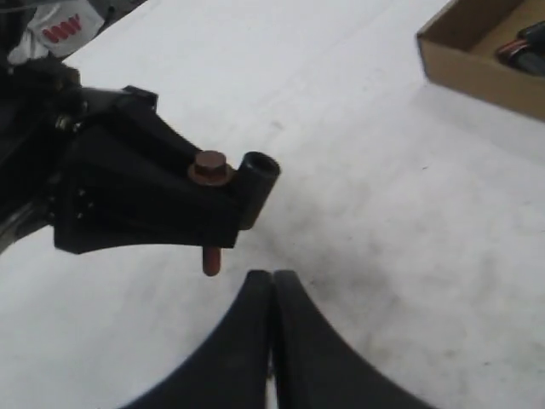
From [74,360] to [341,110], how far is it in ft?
0.882

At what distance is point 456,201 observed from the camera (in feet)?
0.827

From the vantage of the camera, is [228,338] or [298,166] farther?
[298,166]

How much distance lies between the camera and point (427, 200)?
0.260 metres

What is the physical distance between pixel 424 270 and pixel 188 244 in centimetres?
13.2

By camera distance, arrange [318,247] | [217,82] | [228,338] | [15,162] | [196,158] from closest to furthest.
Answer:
[228,338]
[15,162]
[196,158]
[318,247]
[217,82]

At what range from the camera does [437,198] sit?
0.848 feet

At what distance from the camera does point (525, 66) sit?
28.0 centimetres

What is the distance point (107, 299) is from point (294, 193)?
157 mm

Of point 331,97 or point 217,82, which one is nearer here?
point 331,97

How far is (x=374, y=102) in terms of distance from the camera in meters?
0.335

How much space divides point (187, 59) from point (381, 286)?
37.9cm

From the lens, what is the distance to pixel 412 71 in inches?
13.46

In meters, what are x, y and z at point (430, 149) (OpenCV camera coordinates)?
(0.107, -0.024, 0.284)

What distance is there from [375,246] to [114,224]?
0.496 feet

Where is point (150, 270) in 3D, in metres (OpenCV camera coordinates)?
(-0.091, 0.063, 0.310)

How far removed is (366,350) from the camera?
217 millimetres

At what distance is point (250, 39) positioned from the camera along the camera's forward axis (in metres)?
0.478

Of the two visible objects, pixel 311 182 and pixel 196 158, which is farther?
pixel 311 182

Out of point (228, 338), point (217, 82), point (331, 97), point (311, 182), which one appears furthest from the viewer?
point (217, 82)

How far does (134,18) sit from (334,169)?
506 mm

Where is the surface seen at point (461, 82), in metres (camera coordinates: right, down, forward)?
(0.133, -0.072, 0.295)

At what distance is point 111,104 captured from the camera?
0.181 m
